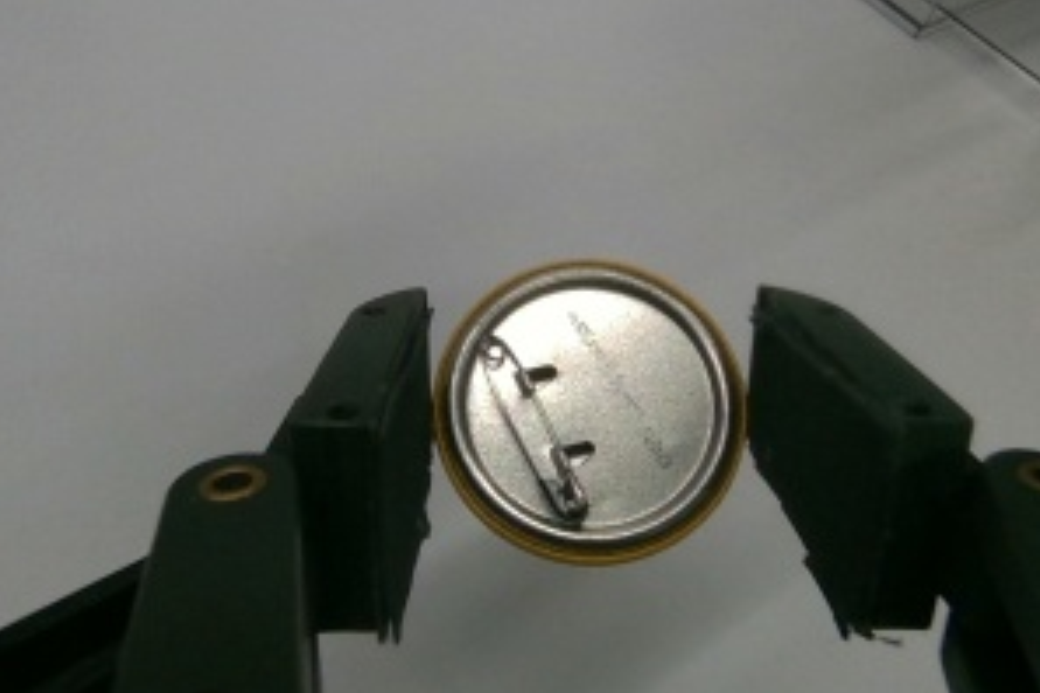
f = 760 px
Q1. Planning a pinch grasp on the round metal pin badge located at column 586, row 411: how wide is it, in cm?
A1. Approx. 3.6 cm.

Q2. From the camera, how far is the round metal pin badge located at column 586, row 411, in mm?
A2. Approx. 90 mm.

